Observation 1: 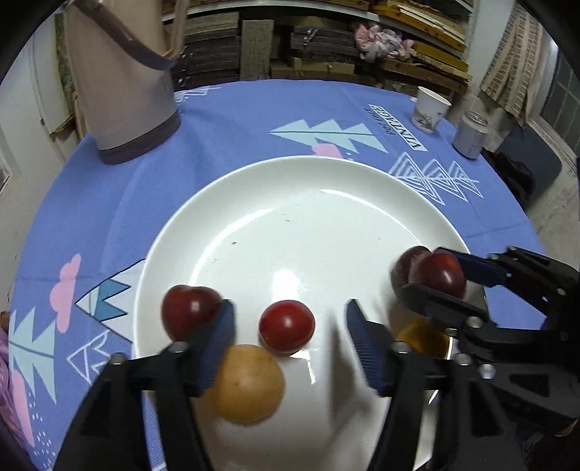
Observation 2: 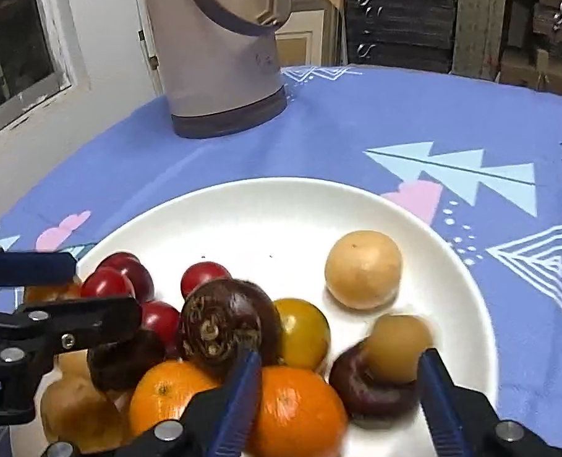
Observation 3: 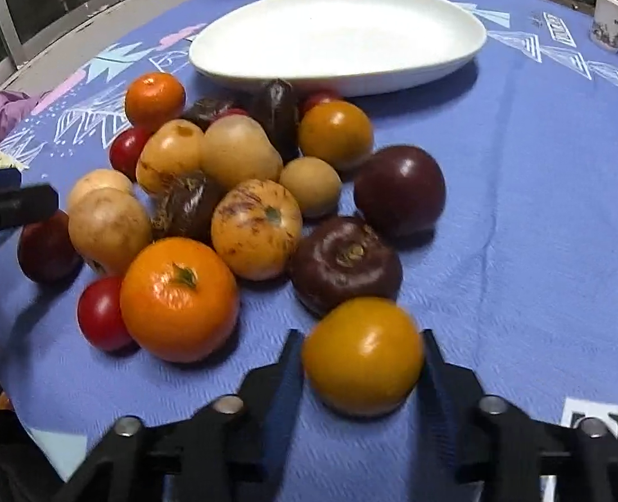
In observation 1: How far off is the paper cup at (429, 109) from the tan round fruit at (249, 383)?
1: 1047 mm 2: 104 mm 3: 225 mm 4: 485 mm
4

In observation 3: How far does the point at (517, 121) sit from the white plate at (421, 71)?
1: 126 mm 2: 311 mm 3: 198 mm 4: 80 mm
4

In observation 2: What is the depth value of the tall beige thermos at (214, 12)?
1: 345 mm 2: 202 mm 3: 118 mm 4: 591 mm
1

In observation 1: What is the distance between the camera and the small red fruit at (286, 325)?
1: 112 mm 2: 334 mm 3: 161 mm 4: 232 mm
1

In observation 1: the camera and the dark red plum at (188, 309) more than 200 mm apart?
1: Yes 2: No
2

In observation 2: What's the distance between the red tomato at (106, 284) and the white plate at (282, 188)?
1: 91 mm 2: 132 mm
2

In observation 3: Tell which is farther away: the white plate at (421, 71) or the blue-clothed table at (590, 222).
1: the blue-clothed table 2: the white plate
2

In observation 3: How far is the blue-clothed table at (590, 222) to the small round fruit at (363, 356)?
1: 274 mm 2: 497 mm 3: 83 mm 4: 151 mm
4

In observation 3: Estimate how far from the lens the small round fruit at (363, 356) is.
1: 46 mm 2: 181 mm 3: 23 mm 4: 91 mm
4

